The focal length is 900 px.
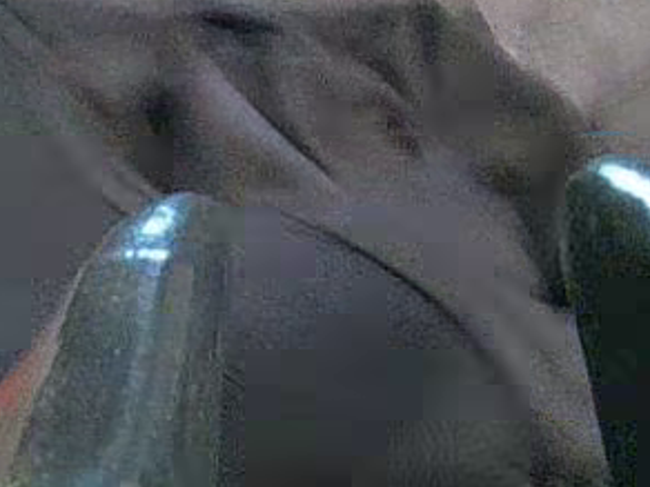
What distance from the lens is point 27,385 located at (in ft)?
0.21

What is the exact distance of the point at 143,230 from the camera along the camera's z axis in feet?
0.26

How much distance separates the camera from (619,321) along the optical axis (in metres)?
0.09

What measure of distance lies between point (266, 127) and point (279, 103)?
0.64 inches

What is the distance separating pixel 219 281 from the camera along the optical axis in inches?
3.20

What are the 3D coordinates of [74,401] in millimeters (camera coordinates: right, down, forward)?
(-17, 11, 60)

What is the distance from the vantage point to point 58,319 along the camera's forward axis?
2.73 inches

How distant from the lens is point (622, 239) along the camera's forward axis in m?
0.09

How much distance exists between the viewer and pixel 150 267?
2.89 inches

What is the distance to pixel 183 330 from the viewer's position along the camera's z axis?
6.9 centimetres

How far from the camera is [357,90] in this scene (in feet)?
0.88

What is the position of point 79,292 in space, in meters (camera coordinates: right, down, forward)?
(-0.020, 0.004, 0.072)

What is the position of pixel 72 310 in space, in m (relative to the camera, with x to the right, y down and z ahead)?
(-0.020, 0.005, 0.069)
